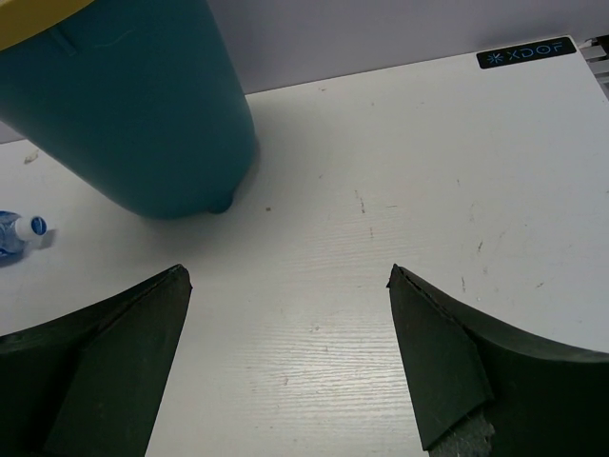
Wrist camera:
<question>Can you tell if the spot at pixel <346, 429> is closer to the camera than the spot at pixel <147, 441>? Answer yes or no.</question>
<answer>No.</answer>
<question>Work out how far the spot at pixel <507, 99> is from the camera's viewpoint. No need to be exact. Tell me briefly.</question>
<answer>44cm, roughly.</answer>
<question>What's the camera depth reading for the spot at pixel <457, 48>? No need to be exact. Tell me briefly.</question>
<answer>That's 50cm.</answer>
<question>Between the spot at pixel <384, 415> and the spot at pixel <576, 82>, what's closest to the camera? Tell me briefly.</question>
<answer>The spot at pixel <384, 415> is closer to the camera.</answer>
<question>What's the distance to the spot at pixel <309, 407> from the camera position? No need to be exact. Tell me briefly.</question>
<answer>It's roughly 33cm from the lens.</answer>
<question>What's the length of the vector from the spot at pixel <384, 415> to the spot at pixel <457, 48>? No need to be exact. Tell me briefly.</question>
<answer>About 46cm.</answer>
